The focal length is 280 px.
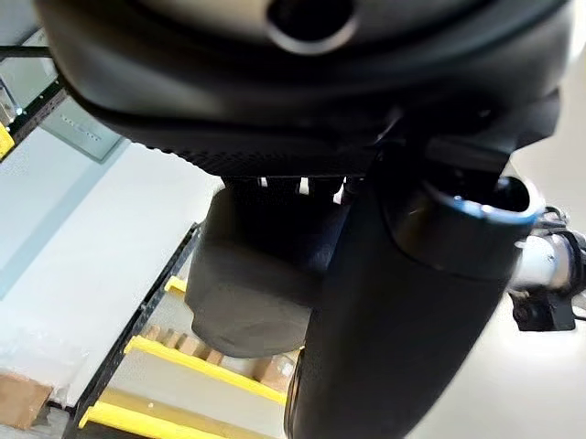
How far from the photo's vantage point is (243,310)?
0.09 metres

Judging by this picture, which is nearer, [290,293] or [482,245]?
[482,245]

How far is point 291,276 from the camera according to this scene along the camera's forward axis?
0.261 feet

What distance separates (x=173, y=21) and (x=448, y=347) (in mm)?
80

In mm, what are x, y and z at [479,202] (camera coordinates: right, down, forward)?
(35, -6, 57)

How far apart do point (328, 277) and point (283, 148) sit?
0.03 metres

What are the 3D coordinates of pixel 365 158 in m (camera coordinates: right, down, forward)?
(0.014, -0.017, 0.064)

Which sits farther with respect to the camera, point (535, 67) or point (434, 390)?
point (434, 390)

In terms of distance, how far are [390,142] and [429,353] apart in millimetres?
48

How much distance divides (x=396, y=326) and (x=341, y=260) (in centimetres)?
1.9

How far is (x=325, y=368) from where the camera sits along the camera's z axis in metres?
0.07

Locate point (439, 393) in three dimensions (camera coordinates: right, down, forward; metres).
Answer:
(0.034, 0.041, 0.070)

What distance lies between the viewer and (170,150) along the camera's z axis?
6.1 centimetres

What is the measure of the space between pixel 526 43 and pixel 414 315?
51 mm

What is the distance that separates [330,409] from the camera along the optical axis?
0.08 meters

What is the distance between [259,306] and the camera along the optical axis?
86 millimetres

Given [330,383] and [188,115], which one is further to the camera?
[330,383]

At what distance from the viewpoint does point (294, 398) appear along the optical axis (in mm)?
87

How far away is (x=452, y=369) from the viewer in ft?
0.21

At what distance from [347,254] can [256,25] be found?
4.5cm

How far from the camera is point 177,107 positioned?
50 millimetres
